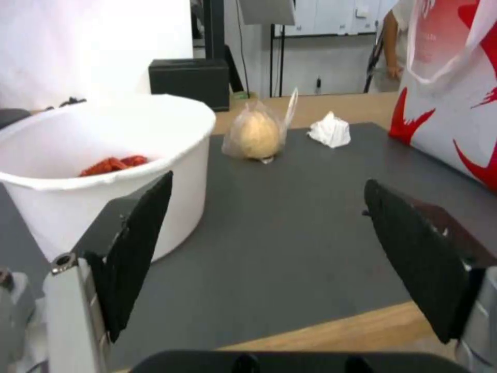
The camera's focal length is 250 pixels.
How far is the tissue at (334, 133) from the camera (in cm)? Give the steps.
True size ≈ 7.0 cm
Endpoints: (317, 122), (348, 143)
Size in the image = sqrt((348 - 317)^2 + (143 - 122)^2) = 37 px
Depth = focal length * true size / size in the image = 250 * 7.0 / 37 = 47.3 cm
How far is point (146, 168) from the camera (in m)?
0.204
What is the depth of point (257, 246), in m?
0.284
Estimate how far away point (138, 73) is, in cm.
74.3
